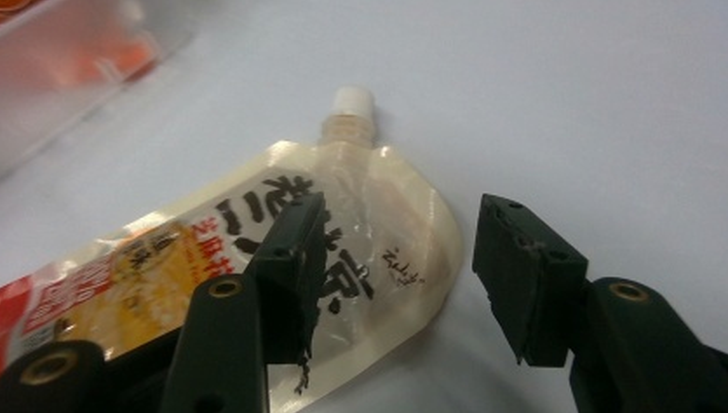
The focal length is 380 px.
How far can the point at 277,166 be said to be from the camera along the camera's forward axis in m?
0.15

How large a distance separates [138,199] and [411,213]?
0.12 metres

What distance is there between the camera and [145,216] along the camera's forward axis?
0.514 feet

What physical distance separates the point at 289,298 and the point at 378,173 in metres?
0.08

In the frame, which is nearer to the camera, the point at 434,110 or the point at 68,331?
the point at 68,331

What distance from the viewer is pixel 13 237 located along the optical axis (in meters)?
0.16

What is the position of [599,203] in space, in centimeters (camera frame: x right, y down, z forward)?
(8.4, -0.1, 13.4)

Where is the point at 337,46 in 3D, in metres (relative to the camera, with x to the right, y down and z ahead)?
(-0.014, -0.084, 0.199)

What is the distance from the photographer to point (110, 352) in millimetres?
109

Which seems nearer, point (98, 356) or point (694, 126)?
point (98, 356)

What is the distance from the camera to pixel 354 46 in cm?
19.7

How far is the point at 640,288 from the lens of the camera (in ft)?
0.22

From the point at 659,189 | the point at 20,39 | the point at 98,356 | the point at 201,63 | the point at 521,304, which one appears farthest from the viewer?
the point at 201,63

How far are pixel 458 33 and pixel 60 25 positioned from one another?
18.2 centimetres

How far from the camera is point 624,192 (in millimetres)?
135

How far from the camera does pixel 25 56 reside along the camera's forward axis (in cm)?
15.9

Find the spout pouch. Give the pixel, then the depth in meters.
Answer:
(382,211), 0.131 meters

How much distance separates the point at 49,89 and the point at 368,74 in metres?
0.15
